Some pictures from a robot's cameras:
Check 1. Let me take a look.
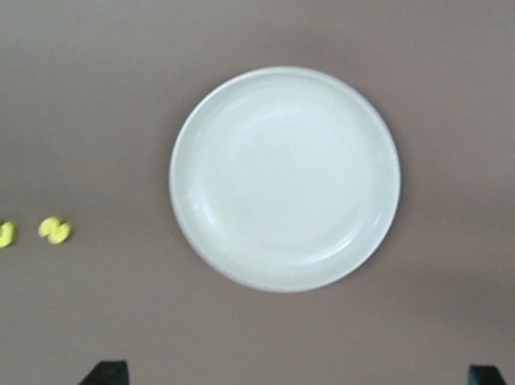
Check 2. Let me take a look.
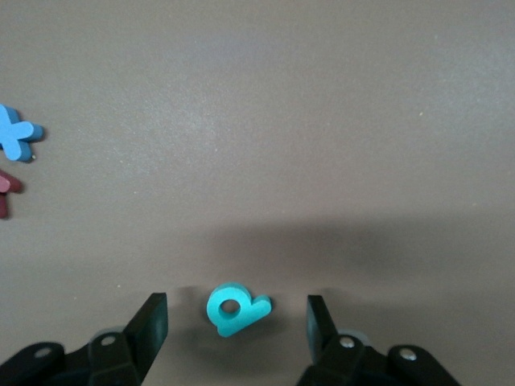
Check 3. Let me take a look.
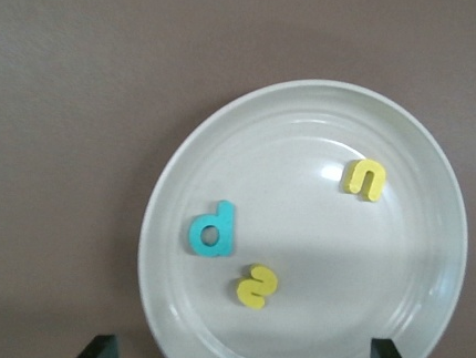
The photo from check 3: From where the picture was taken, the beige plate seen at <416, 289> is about 279 millimeters away.
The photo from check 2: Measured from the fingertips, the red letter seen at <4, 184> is 143 millimeters away.
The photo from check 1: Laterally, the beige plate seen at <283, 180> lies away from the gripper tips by 38 millimeters left.
